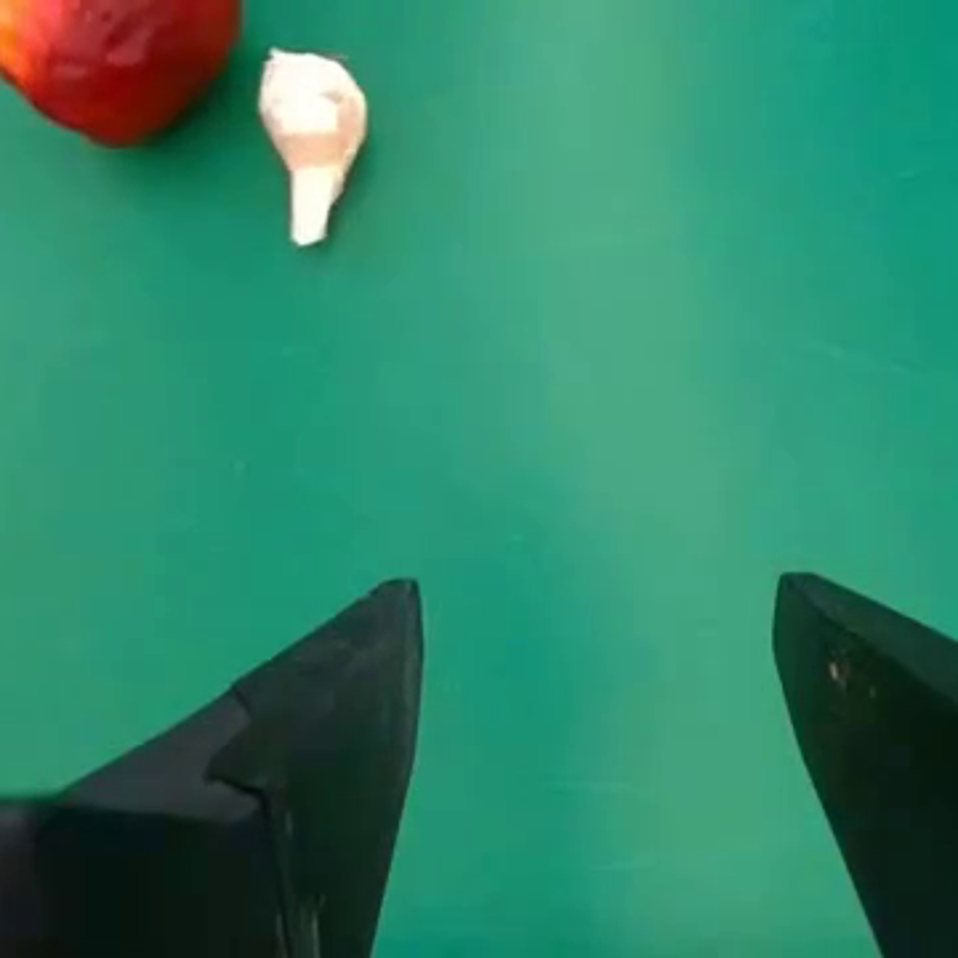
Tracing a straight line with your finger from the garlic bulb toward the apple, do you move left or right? Left.
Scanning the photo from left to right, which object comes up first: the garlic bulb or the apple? The apple.
